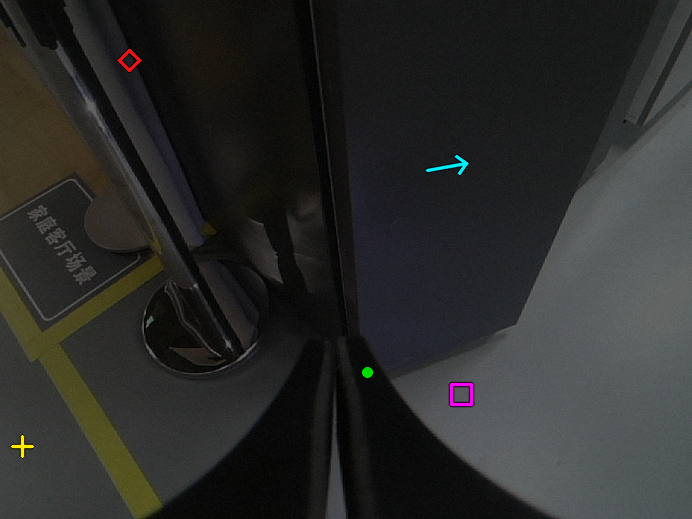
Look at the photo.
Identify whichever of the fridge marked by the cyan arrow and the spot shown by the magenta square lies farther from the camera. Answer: spot shown by the magenta square
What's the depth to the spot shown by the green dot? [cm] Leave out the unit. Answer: 10
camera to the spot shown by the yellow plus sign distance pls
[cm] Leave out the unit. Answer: 112
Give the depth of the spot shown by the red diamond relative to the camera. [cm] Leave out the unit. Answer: 92
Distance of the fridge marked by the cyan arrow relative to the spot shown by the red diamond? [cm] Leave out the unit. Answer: 61
